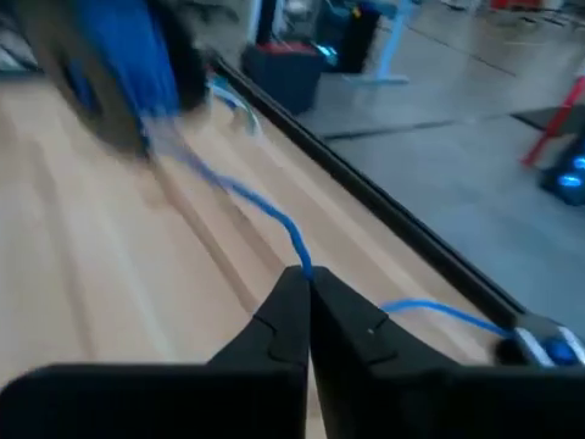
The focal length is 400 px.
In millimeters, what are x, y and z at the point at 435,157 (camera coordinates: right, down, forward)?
(873, -378, 2449)

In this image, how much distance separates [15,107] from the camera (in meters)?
0.46

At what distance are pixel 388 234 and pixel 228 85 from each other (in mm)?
370

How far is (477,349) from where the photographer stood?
338 millimetres

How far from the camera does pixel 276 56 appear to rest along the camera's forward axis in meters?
2.09

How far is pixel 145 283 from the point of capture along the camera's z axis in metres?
0.31

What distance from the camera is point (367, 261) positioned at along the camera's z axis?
0.39m

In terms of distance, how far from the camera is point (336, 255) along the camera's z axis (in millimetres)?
390

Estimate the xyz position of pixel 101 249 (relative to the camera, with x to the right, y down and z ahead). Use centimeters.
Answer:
(-16.4, 2.6, 32.8)

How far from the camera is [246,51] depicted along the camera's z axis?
6.863 feet

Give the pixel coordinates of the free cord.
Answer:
(271,210)

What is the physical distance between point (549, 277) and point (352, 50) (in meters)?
2.19

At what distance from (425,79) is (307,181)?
352.2cm

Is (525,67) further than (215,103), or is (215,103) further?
(525,67)

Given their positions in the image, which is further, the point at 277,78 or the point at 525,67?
the point at 525,67

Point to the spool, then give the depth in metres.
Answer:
(113, 61), 0.145 metres

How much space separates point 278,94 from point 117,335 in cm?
215.1

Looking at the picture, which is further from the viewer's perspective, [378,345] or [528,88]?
[528,88]

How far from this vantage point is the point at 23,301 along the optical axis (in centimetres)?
27.5
